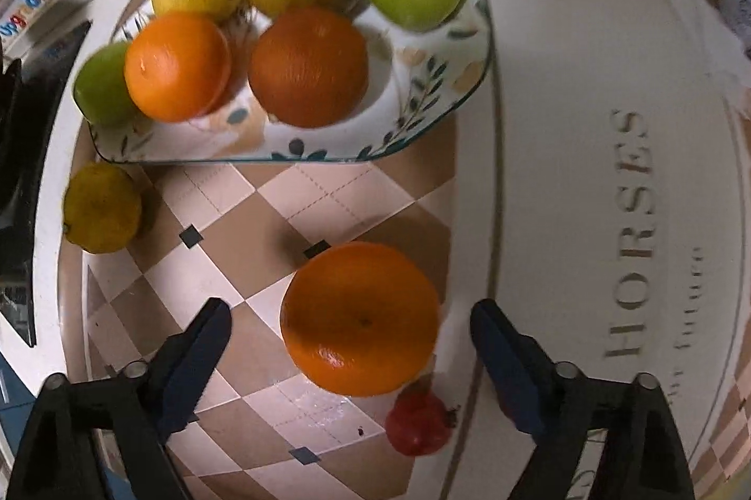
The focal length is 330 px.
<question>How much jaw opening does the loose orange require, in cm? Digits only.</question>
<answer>5.9</answer>
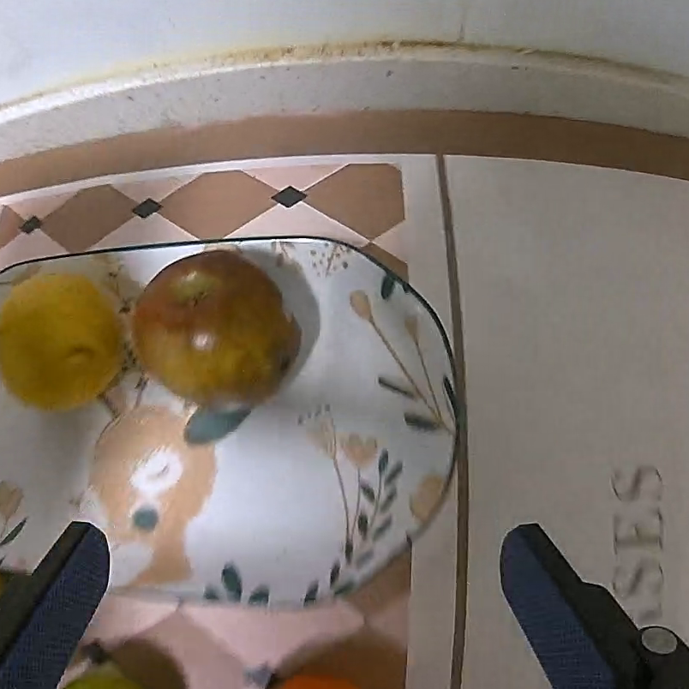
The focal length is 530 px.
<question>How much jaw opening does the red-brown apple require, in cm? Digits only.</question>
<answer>6.5</answer>
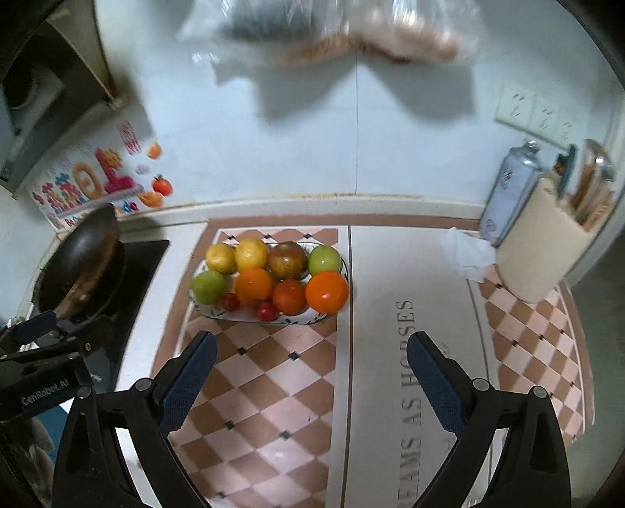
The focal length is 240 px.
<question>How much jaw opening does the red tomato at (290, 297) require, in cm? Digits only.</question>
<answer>4.9</answer>
